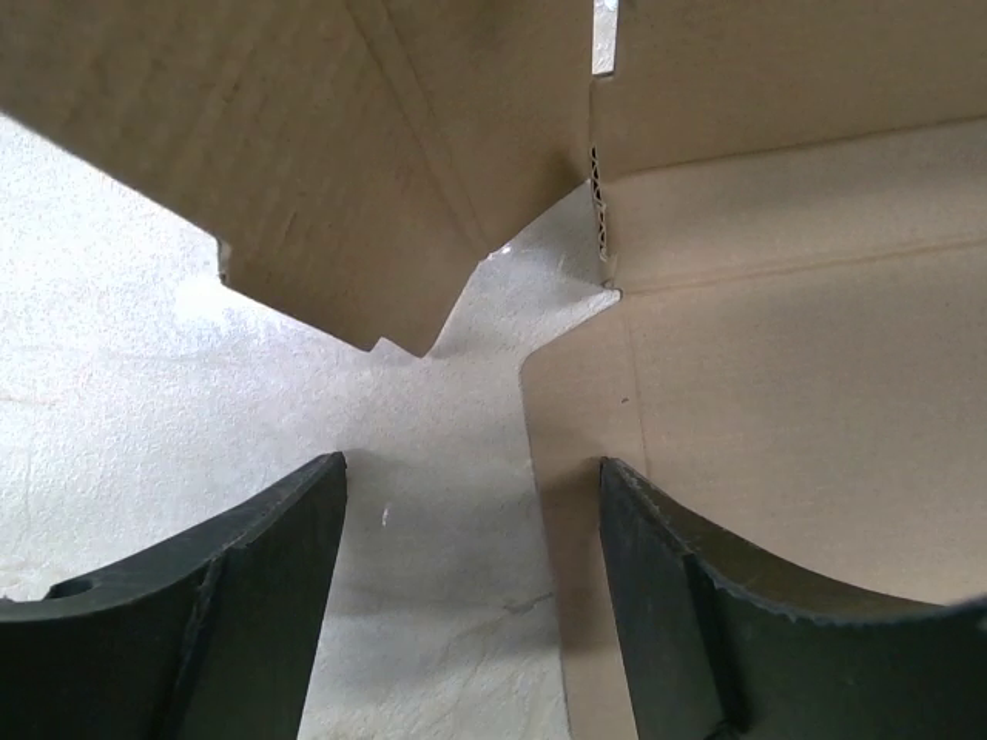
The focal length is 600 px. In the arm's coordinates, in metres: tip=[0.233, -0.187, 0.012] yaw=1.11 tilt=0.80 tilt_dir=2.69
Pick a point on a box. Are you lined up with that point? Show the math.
Box: at (787, 150)
Spot straight below the gripper: (471, 470)
Error right in the picture ≈ 0.078 m
Error up in the picture ≈ 0.080 m
Picture right, in the arm's axes = (cos(yaw), sin(yaw)) = (cos(1.11), sin(1.11)) = (0.445, 0.896)
Picture up, in the arm's axes = (-sin(yaw), cos(yaw)) = (-0.896, 0.445)
Move = error right × picture right + error up × picture up = 0.078 × (0.445, 0.896) + 0.080 × (-0.896, 0.445) = (-0.037, 0.105) m
Target = tip + move = (0.233, -0.187) + (-0.037, 0.105) = (0.196, -0.082) m
Length of the move = √((-0.037)² + 0.105²) = 0.111 m
Lined up (within 0.02 m)? 0.111 ≥ 0.02, so no
